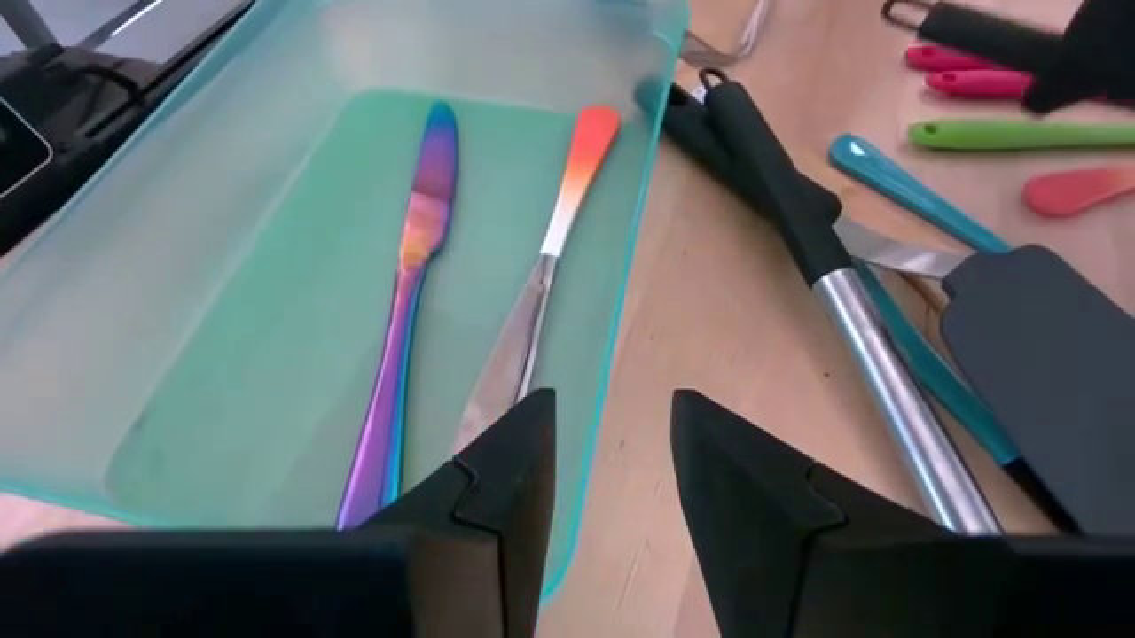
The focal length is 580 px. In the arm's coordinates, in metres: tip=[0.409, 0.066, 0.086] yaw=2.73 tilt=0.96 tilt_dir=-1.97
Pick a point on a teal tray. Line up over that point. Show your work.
Teal tray: pixel (211, 211)
Where the gripper would land: (604, 539)
Error right in the picture ≈ -0.183 m
Error up in the picture ≈ 0.150 m
Picture right, in the arm's axes = (cos(yaw), sin(yaw)) = (cos(2.73), sin(2.73)) = (-0.916, 0.400)
Picture up, in the arm's axes = (-sin(yaw), cos(yaw)) = (-0.400, -0.916)
Move = error right × picture right + error up × picture up = -0.183 × (-0.916, 0.400) + 0.150 × (-0.400, -0.916) = (0.108, -0.211) m
New position = tip + move = (0.409, 0.066) + (0.108, -0.211) = (0.517, -0.145) m
Length of the move = √(0.108² + (-0.211)²) = 0.237 m
Lined up to begin with (within 0.02 m)? 0.237 ≥ 0.02, so no
